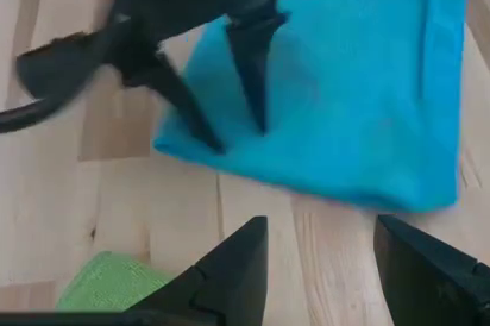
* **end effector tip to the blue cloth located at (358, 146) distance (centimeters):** 16.6
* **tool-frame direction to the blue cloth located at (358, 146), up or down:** down
